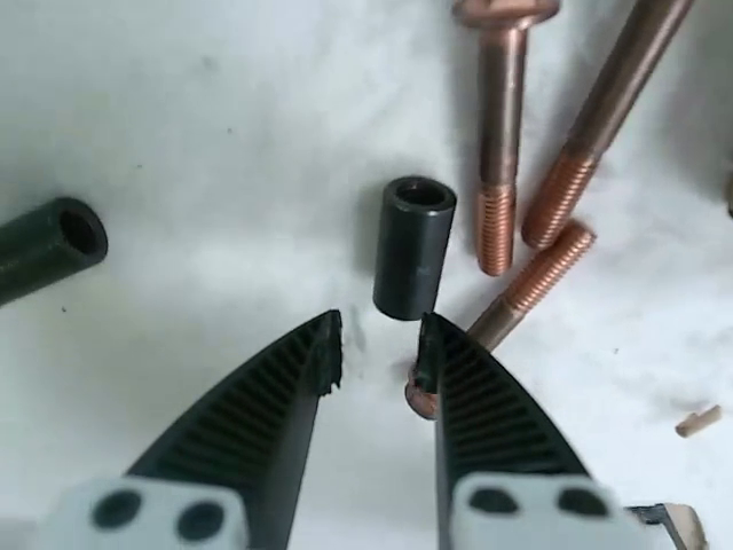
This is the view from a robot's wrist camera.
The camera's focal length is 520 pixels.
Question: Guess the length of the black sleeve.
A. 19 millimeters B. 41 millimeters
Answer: B. 41 millimeters

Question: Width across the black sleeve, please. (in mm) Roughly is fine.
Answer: 19 millimeters

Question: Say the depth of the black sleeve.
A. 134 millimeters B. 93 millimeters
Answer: A. 134 millimeters

